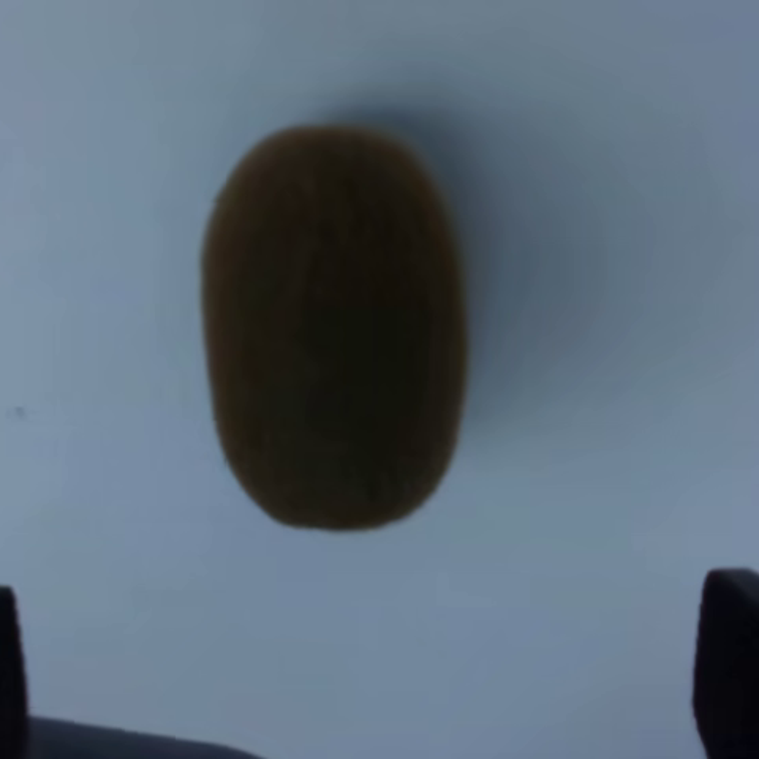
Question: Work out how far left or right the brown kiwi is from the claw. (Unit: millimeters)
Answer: 2 mm to the left.

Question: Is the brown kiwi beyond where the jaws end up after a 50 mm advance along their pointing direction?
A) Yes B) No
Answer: A) Yes

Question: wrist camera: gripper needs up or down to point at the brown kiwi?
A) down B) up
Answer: B) up

